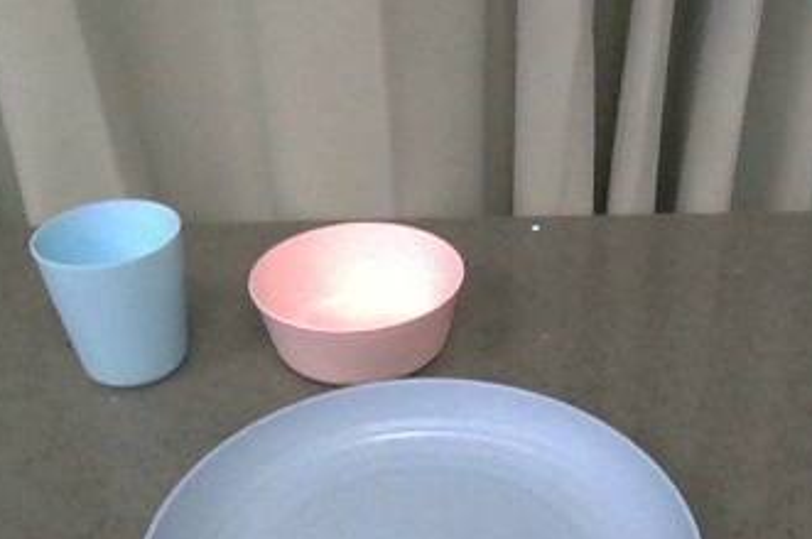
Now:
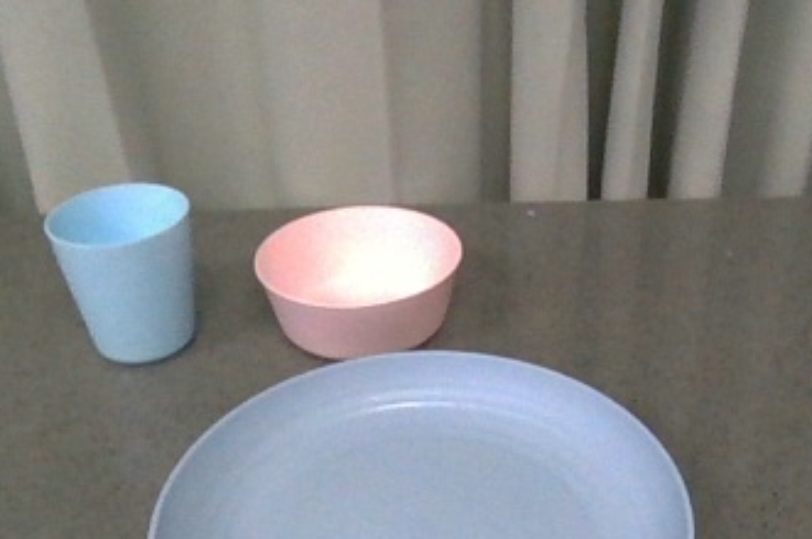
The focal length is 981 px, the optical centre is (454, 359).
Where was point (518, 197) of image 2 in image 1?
[522, 211]
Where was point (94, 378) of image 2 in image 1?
[81, 402]
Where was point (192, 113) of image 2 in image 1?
[187, 124]
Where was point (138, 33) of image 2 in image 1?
[131, 41]
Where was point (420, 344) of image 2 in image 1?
[420, 368]
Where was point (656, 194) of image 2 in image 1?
[663, 209]
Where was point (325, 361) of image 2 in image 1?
[321, 386]
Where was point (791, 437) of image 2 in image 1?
[806, 470]
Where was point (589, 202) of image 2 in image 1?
[595, 216]
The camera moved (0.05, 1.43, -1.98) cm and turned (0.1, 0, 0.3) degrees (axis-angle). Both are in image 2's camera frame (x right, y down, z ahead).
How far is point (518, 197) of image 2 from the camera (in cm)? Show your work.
Match in image 1: (522, 211)
Lens distortion: small
Corrected for the turn = (522, 211) rotated by (-0.1, 0, -0.3) degrees = (521, 212)
Parallax in y = 212 − 197 = 15 px
Pixels from centre = 212 − 359 = -147 px
Depth = (focal length × move down − pixels from centre × move ahead) ÷ parallax = (981 × 1.43 − (-147) × (-1.98)) ÷ 15 = (1402.83 − 291.06) ÷ 15 = 1111.77 ÷ 15 = 74.1 cm
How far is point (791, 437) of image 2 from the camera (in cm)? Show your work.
Match in image 1: (806, 470)
Lens distortion: small
Corrected for the turn = (806, 470) rotated by (-0.1, 0, -0.3) degrees = (807, 470)
Parallax in y = 470 − 437 = 33 px
Pixels from centre = 470 − 359 = 111 px
Depth = (focal length × move down − pixels from centre × move ahead) ÷ parallax = (981 × 1.43 − 111 × (-1.98)) ÷ 33 = (1402.83 − (-219.78)) ÷ 33 = 1622.61 ÷ 33 = 49.2 cm
